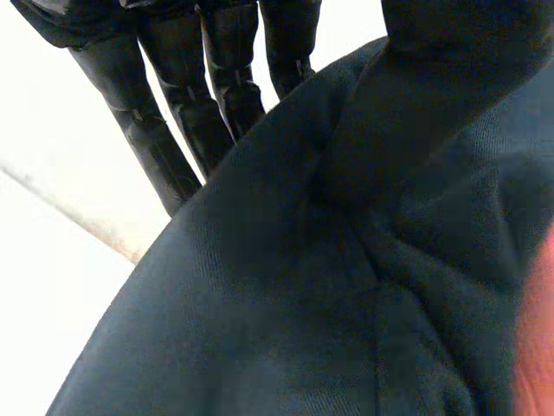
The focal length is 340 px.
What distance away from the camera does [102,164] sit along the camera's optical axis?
0.491 m

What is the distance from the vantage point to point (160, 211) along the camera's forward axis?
1.716 ft

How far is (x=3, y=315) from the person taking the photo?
15.05 inches

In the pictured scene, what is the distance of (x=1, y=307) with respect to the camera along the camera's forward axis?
14.98 inches

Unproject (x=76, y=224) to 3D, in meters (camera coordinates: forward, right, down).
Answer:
(0.489, -0.291, 0.019)

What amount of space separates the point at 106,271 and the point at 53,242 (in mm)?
74

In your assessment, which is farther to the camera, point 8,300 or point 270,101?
point 270,101

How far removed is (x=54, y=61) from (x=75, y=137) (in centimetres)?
10.0

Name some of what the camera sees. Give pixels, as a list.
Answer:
- dark garment (286,303)

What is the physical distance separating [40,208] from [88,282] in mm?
123

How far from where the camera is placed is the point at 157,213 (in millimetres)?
522

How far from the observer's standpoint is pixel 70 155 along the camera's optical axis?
1.575 ft

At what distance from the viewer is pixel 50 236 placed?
1.392ft

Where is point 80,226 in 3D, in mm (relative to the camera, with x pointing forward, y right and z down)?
(500, -292, 23)

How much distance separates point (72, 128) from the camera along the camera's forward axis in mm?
474

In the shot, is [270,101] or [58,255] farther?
[270,101]

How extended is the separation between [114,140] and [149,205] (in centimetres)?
10.6
